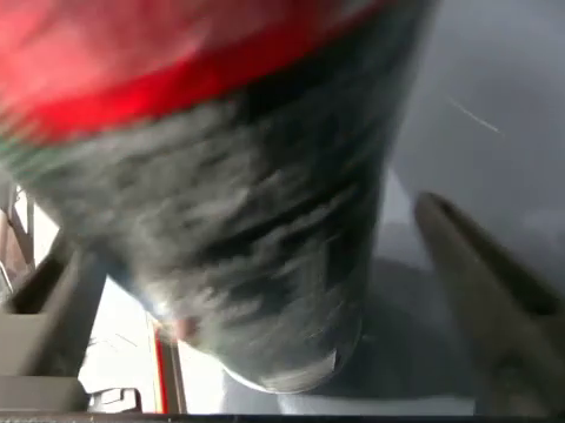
Prompt: What's the camera depth reading for the spot at pixel column 526, row 378? Round it.
Response: It's 3 inches away.

Prompt: Tell me how far into the scene the spot at pixel column 72, row 273 sits, measured from the camera. Round it.
Response: I'd say 3 inches.

Prompt: Is the spot at pixel column 485, row 129 farther from the camera than the spot at pixel column 369, row 315? (yes/no)
Response: yes

Prompt: depth of the spot at pixel column 463, row 121
Round it.
Response: Roughly 9 inches from the viewpoint.

Prompt: Compute the depth of the spot at pixel column 554, row 348 in camera coordinates. Round it.
Response: 3 inches, roughly.

